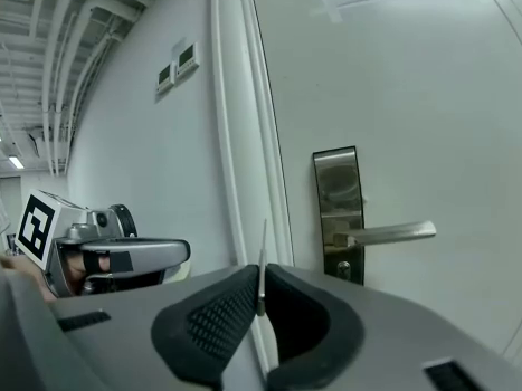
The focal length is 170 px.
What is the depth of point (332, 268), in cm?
26.0
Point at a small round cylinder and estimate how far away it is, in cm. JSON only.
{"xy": [344, 269], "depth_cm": 25.0}
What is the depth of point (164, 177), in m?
0.471
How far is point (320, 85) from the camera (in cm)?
26.1
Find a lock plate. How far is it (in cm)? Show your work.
Position in the image: (337, 197)
Endpoints: (319, 219), (364, 214)
Apparent size = √((364 − 319)² + (219 − 214)²) = 45 px
Actual size ≈ 7.1 cm
Depth = focal length × actual size ÷ apparent size = 170 × 7.1 ÷ 45 = 26.8 cm
